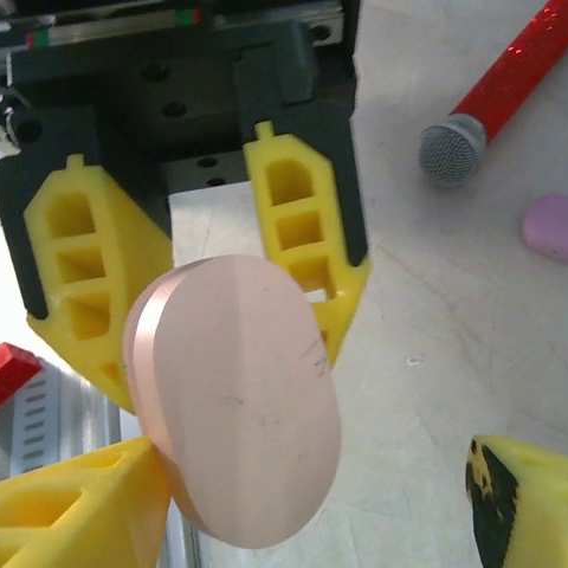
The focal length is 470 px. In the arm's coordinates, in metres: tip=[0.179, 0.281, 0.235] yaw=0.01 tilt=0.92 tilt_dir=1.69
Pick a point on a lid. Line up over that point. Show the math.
Lid: at (240, 404)
Where the gripper would land: (319, 461)
Error right in the picture ~ -0.011 m
Error up in the picture ~ 0.008 m
Picture right, in the arm's axes = (cos(yaw), sin(yaw)) = (cos(0.01), sin(0.01)) = (1.000, 0.010)
Picture up, in the arm's axes = (-sin(yaw), cos(yaw)) = (-0.010, 1.000)
Move = error right * picture right + error up * picture up = -0.011 * (1.000, 0.010) + 0.008 * (-0.010, 1.000) = (-0.011, 0.008) m
Target = tip + move = (0.179, 0.281) + (-0.011, 0.008) = (0.168, 0.289) m
Distance to move = sqrt((-0.011)**2 + 0.008**2) = 0.014 m
Lined up before moving (within 0.02 m)? 0.014 < 0.02, so yes
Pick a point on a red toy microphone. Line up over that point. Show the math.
Red toy microphone: at (507, 83)
Where the gripper would land: (319, 461)
Error right in the picture ~ 0.127 m
Error up in the picture ~ 0.290 m
Picture right, in the arm's axes = (cos(yaw), sin(yaw)) = (cos(0.01), sin(0.01)) = (1.000, 0.010)
Picture up, in the arm's axes = (-sin(yaw), cos(yaw)) = (-0.010, 1.000)
Move = error right * picture right + error up * picture up = 0.127 * (1.000, 0.010) + 0.290 * (-0.010, 1.000) = (0.124, 0.291) m
Target = tip + move = (0.179, 0.281) + (0.124, 0.291) = (0.303, 0.572) m
Distance to move = sqrt(0.124**2 + 0.291**2) = 0.316 m
Lined up before moving (within 0.02 m)? 0.316 >= 0.02, so no
